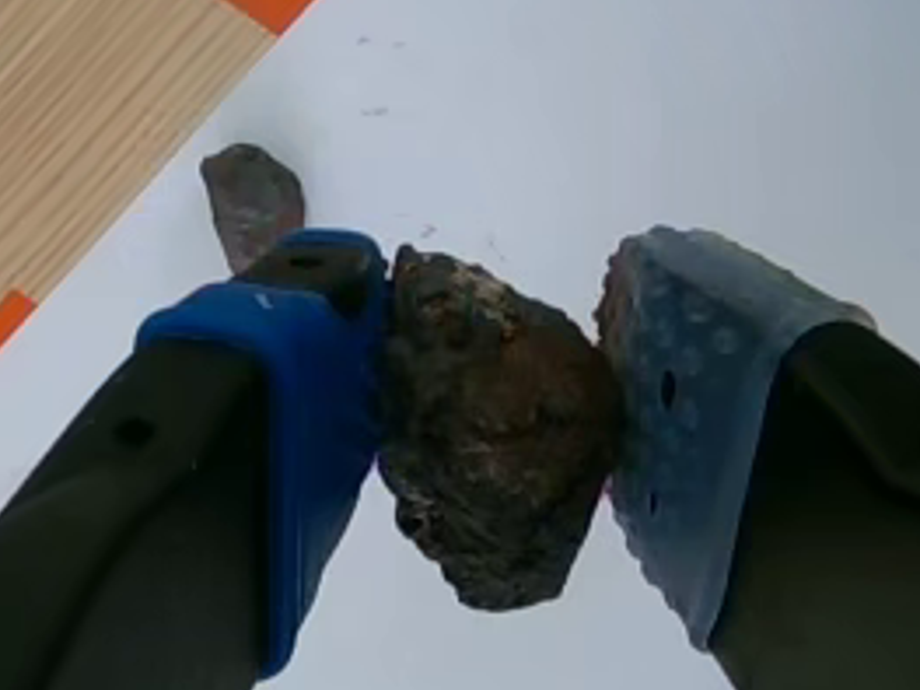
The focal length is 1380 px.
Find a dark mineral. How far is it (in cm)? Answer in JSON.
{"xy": [505, 411], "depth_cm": 13.2}
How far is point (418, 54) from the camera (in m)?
0.308
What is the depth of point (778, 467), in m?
0.111
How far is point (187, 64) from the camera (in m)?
0.319
